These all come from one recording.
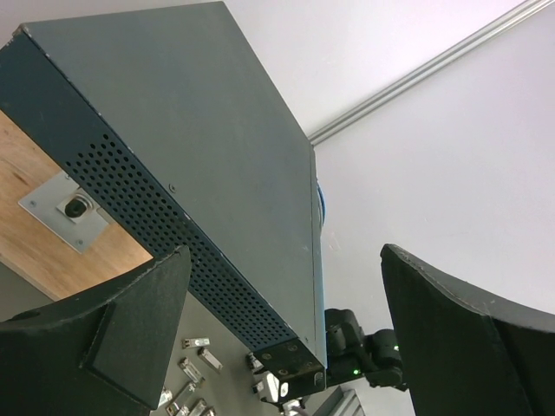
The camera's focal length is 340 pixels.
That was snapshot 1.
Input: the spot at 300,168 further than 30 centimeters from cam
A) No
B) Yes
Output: B)
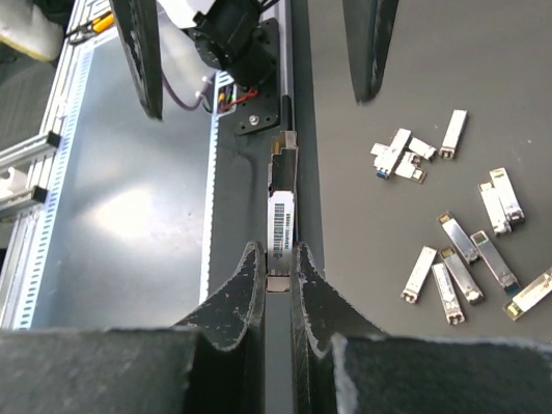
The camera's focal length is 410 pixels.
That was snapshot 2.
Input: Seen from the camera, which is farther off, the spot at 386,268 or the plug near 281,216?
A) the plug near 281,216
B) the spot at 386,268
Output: B)
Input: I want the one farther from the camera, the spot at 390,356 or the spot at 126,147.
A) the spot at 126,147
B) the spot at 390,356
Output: A)
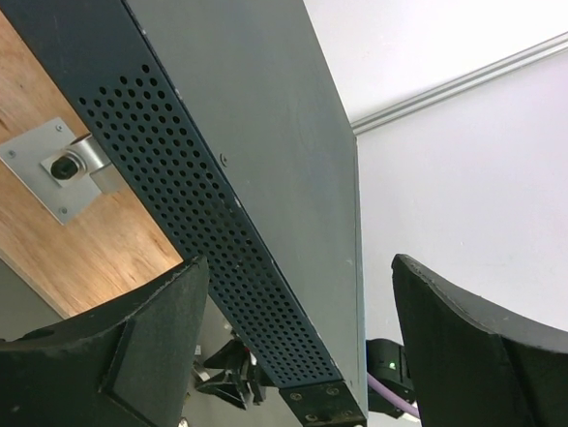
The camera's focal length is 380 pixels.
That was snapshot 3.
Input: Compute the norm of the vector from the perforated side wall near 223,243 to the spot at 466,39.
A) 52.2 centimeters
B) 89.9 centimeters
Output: B)
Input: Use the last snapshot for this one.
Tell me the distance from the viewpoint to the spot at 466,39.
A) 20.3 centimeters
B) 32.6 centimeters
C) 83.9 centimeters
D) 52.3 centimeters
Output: C)
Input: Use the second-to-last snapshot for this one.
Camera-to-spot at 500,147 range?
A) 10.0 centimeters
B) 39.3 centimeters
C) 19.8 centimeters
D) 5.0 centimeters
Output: B)
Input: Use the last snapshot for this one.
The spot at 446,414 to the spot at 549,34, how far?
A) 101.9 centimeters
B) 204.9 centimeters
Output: A)
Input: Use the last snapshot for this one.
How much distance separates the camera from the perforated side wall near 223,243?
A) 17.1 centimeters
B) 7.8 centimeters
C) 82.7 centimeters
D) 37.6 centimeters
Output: A)
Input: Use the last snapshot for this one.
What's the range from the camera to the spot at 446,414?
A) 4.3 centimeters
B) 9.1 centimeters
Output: B)
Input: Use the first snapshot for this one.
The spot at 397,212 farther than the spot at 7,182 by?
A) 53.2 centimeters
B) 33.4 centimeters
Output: A)
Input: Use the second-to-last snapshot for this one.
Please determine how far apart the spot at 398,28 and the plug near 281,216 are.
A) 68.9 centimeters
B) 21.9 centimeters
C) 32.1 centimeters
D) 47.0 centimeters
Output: D)
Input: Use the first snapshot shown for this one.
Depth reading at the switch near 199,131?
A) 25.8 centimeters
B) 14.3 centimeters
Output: A)
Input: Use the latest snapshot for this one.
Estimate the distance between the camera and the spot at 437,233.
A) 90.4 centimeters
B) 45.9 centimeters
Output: A)
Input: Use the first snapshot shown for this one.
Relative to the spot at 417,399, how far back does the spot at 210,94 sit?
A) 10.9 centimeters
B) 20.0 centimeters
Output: B)
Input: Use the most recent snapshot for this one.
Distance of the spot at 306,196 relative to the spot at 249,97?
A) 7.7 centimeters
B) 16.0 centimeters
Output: A)
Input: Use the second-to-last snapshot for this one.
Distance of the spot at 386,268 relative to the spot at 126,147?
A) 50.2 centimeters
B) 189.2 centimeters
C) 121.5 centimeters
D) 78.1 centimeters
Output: A)
